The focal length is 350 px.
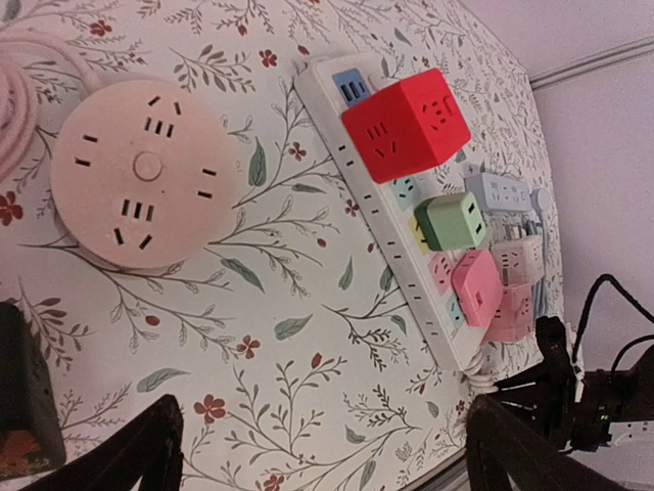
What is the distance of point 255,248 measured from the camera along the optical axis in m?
0.22

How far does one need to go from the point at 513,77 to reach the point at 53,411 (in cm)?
84.8

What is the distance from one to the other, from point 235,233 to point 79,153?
0.11 m

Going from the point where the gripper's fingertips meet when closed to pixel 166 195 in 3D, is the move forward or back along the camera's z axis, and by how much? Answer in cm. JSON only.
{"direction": "forward", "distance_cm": 6.8}

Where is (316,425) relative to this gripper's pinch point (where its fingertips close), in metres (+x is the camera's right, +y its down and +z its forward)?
(-0.006, 0.081, 0.138)

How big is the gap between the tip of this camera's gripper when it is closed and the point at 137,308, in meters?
0.13

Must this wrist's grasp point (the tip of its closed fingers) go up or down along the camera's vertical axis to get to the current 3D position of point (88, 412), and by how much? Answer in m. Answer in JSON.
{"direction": "down", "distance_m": 0.040}

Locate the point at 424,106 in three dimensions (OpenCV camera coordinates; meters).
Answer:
(0.066, -0.087, 0.210)

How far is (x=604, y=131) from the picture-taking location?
612mm

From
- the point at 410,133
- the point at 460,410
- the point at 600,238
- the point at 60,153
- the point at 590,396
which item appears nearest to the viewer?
the point at 60,153

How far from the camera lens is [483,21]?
567 mm

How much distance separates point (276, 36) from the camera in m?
0.25

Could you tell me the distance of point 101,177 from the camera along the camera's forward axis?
0.461 ft

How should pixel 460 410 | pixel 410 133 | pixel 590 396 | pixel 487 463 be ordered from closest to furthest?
pixel 487 463
pixel 410 133
pixel 590 396
pixel 460 410

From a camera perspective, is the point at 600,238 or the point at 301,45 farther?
the point at 600,238

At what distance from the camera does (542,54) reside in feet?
2.10

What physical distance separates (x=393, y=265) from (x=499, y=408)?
8.27 inches

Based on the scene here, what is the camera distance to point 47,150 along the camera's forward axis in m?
0.15

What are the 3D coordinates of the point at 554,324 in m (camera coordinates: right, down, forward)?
(0.208, 0.076, 0.262)

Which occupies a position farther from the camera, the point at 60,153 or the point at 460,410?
the point at 460,410

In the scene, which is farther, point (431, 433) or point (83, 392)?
point (431, 433)

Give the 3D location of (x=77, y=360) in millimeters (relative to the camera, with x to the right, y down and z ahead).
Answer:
(-130, 63, 145)

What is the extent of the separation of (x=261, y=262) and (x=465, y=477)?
1.243 feet

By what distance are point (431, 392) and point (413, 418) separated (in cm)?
3.5

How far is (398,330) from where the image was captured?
0.29 m

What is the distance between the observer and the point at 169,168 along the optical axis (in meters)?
0.16

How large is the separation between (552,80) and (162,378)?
0.99 m
